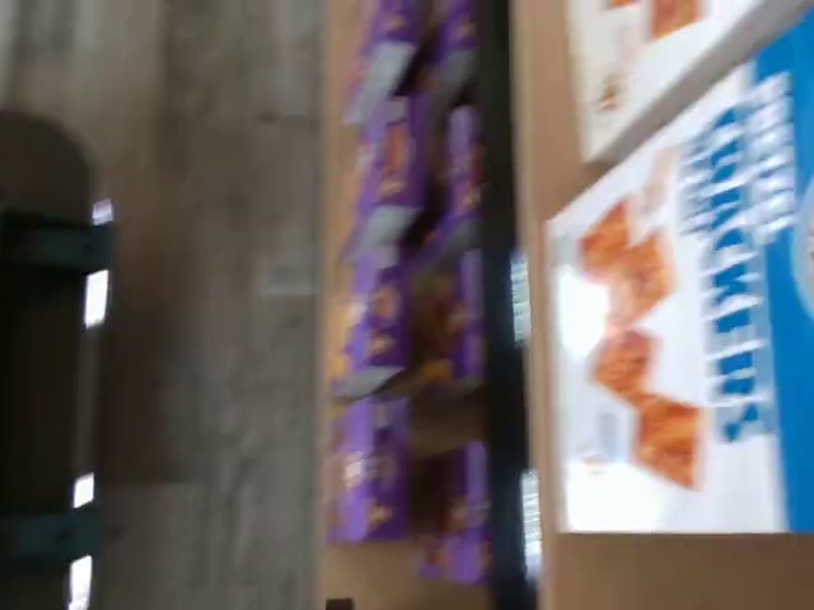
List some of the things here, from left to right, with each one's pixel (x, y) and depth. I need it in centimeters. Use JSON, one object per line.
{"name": "black metal bar", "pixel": [28, 239], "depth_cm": 63.9}
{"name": "black metal bar", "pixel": [55, 539], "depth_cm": 59.8}
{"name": "purple snack box", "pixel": [373, 505], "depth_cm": 75.1}
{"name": "purple snack box", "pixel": [377, 348], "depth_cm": 79.3}
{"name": "purple snack box", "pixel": [392, 197], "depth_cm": 84.2}
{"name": "purple snack box", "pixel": [394, 29], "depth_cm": 89.6}
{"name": "purple snack box", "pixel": [457, 45], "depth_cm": 91.8}
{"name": "purple snack box", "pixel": [461, 220], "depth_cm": 87.8}
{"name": "purple snack box", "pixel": [467, 359], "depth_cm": 83.7}
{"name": "purple snack box", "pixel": [467, 544], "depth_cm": 78.8}
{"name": "black metal bar", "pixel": [505, 381], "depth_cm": 37.4}
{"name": "blue and white cracker box", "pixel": [628, 57], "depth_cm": 33.7}
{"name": "blue and white cracker box", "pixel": [682, 280], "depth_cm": 25.2}

